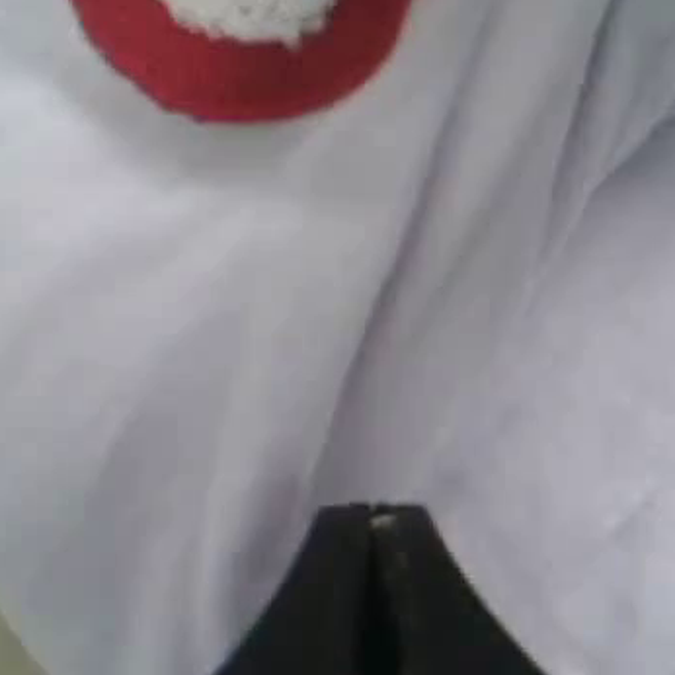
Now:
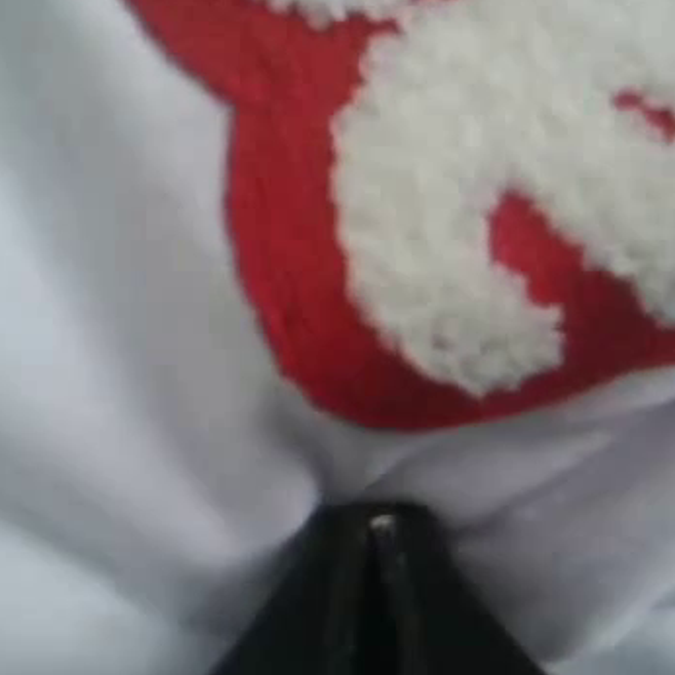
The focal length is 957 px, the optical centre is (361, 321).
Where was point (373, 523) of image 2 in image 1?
on the gripper
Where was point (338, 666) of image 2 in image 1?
on the gripper
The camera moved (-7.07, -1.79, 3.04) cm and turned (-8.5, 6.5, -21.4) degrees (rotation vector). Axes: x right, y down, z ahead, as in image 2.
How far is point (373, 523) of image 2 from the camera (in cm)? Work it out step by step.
Match in image 1: it moves with the camera, so can't triangulate
Depth ~ 10.8 cm
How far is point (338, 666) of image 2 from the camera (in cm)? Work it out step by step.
Match in image 1: it moves with the camera, so can't triangulate
Depth ~ 8.1 cm
